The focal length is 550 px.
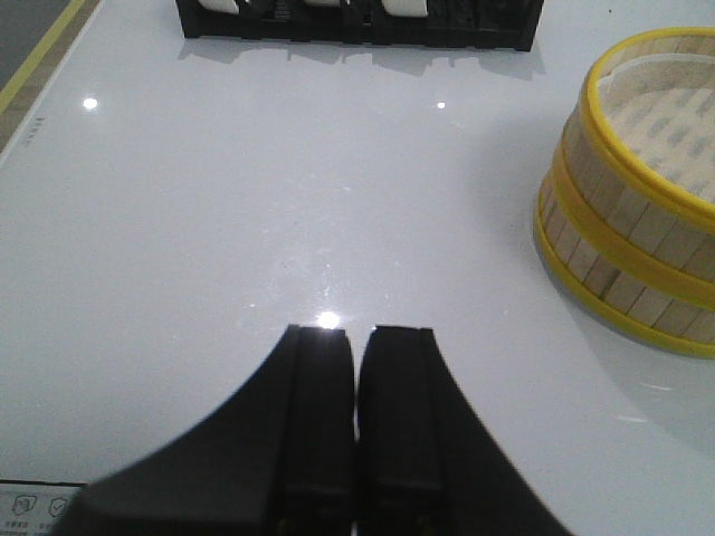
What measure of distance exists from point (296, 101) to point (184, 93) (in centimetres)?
11.8

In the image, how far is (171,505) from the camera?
63mm

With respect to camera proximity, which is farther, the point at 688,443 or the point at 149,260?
the point at 149,260

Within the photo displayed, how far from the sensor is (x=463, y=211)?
475 millimetres

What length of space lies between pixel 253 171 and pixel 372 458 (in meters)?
0.447

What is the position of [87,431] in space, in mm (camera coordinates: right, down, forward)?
(-171, 119, 349)

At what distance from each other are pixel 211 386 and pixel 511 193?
299 millimetres

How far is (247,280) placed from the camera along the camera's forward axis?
425 millimetres

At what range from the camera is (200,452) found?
0.073 m

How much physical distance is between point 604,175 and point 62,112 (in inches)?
19.83

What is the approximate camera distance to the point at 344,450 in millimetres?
79

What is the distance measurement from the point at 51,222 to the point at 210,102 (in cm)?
19.6

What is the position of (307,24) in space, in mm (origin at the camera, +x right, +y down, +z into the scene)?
(-58, -249, 626)

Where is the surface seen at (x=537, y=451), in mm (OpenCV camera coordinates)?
(113, 131, 346)

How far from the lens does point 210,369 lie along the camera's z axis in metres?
0.377

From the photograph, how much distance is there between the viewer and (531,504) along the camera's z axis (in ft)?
0.231

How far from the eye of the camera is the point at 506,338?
0.397 metres

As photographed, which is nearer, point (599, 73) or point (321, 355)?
point (321, 355)

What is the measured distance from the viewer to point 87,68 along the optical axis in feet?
1.970

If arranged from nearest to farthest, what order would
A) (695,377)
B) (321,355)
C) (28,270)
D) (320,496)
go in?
(320,496)
(321,355)
(695,377)
(28,270)

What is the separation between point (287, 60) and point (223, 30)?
0.089m

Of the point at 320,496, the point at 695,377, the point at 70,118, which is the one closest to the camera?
the point at 320,496

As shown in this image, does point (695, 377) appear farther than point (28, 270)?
No
